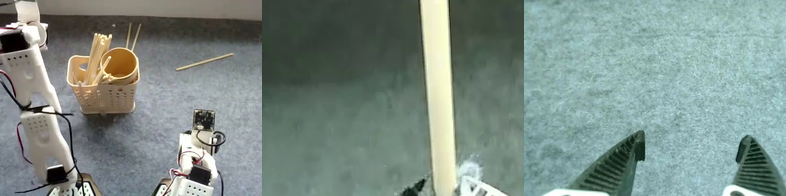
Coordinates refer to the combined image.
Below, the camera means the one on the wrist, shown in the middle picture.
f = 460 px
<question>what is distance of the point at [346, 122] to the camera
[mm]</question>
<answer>364 millimeters</answer>
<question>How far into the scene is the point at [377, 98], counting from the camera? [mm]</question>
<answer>362 millimeters</answer>
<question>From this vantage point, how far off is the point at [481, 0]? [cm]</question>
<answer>35.8 centimeters</answer>
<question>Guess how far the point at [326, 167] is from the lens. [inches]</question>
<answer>14.0 inches</answer>
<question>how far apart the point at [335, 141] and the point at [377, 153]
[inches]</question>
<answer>1.4 inches</answer>
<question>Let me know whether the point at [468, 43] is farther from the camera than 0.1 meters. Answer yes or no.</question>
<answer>Yes</answer>
